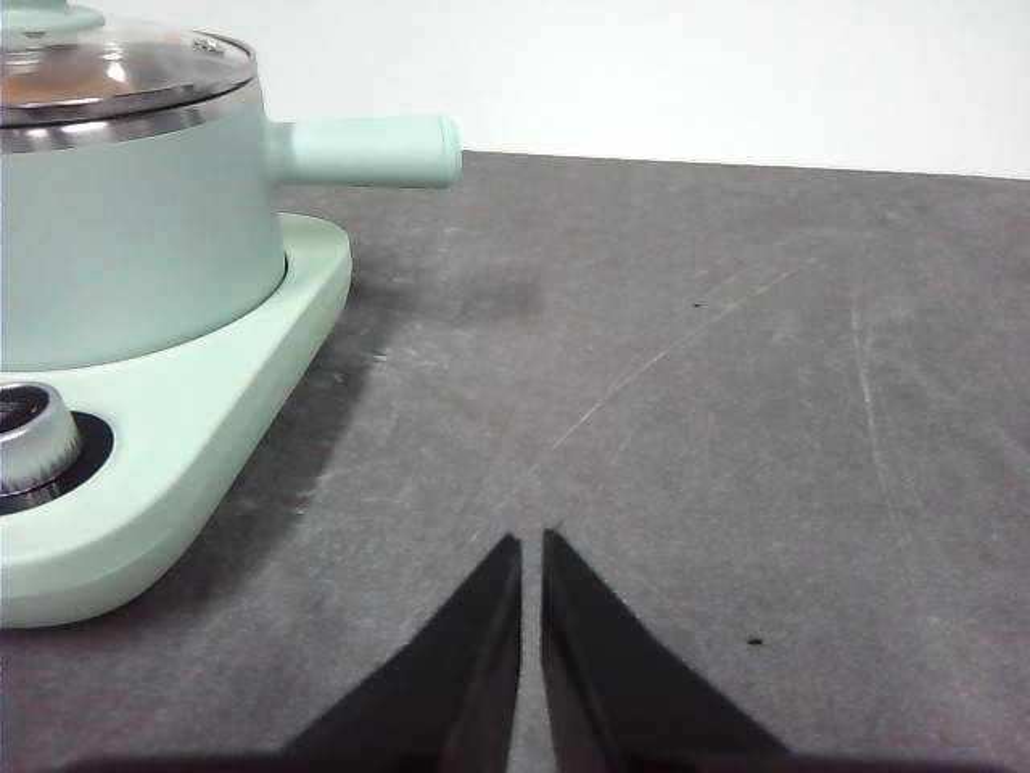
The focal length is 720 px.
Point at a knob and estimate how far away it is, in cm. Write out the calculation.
Location: (41, 442)
Endpoints: (41, 384), (41, 485)
Apparent size = 485 − 384 = 101 px
True size ≈ 3.2 cm
Depth = focal length × true size ÷ apparent size = 720 × 3.2 ÷ 101 = 22.8 cm
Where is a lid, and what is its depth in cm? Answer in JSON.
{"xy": [76, 65], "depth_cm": 25.9}
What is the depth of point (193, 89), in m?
0.258
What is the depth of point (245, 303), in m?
0.306
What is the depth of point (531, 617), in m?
0.251
